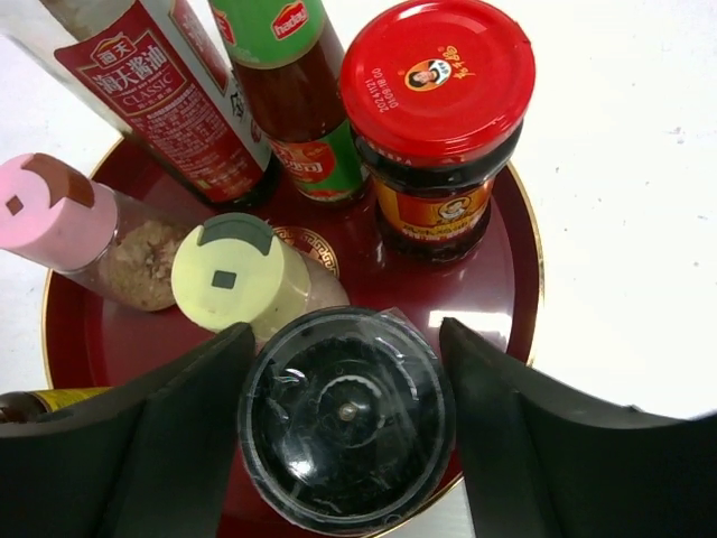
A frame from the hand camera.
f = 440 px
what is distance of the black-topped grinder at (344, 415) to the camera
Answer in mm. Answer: 111
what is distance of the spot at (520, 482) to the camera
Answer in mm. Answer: 73
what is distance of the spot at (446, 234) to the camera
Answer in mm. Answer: 219
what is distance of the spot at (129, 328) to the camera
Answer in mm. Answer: 285
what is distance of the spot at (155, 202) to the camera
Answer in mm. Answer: 310
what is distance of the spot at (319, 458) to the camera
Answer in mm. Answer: 109
